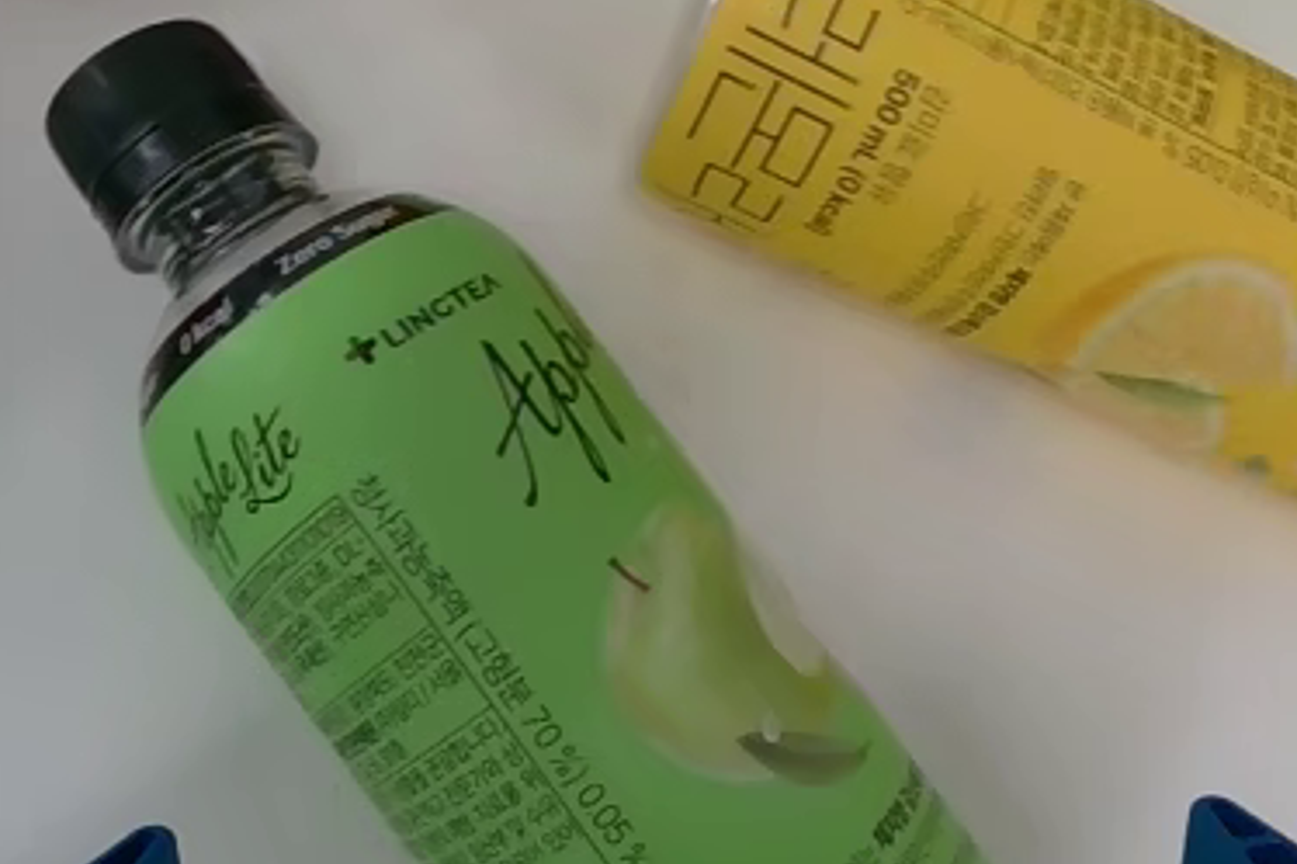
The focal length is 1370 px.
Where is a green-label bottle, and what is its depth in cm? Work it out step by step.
Location: (639, 733)
Endpoints: (396, 832), (757, 562)
Size in pixels = sqrt((757 - 396)**2 + (832 - 562)**2) = 451 px
Real size ~ 5.9 cm
Distance from the camera = focal length * real size / size in pixels = 1370 * 5.9 / 451 = 17.9 cm
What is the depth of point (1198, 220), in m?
0.205
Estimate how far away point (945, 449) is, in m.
0.255
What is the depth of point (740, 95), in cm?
19.9
